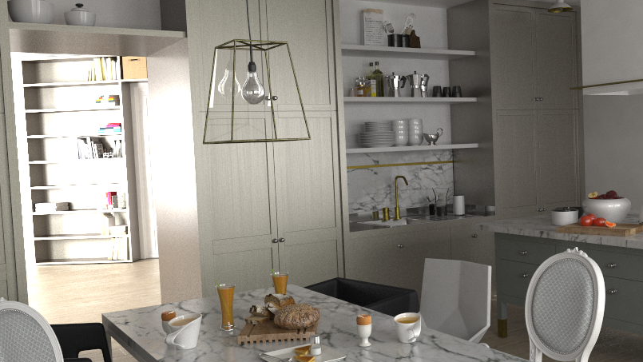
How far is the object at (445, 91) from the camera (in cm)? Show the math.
Opposite edges: (432, 91), (461, 91)
Real size ≈ 23.5 cm
Apparent size = 461 − 432 = 29 px
Focal length ≈ 710 px
Distance from the camera = focal length × real size / apparent size = 710 × 23.5 / 29 = 575.3 cm
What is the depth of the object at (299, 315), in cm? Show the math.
Opposite edges: (274, 317), (319, 317)
Real size ≈ 15.9 cm
Apparent size = 319 − 274 = 45 px
Distance from the camera = focal length × real size / apparent size = 710 × 15.9 / 45 = 250.9 cm
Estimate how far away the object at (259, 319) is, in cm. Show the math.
Opposite edges: (245, 319), (269, 319)
Real size ≈ 8.9 cm
Apparent size = 269 − 245 = 24 px
Distance from the camera = focal length × real size / apparent size = 710 × 8.9 / 24 = 263.3 cm
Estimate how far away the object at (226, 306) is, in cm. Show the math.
Opposite edges: (225, 284), (224, 330)
Real size ≈ 16.8 cm
Apparent size = √((225 − 224)² + (330 − 284)²) = 46 px
Distance from the camera = focal length × real size / apparent size = 710 × 16.8 / 46 = 259.3 cm
